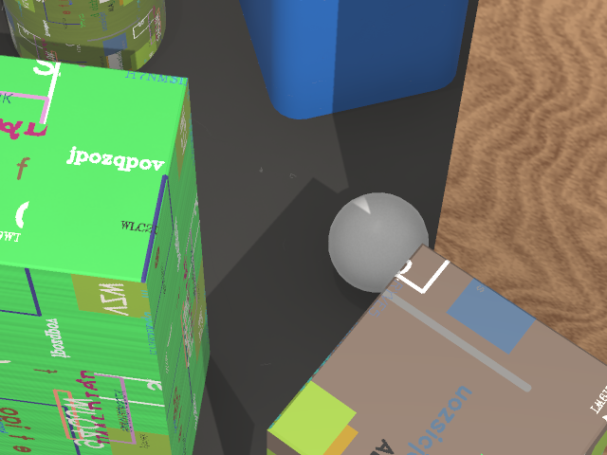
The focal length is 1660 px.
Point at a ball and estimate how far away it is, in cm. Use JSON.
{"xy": [375, 239], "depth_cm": 64.6}
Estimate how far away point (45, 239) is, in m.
0.46
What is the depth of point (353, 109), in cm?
72.1
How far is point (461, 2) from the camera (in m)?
0.68
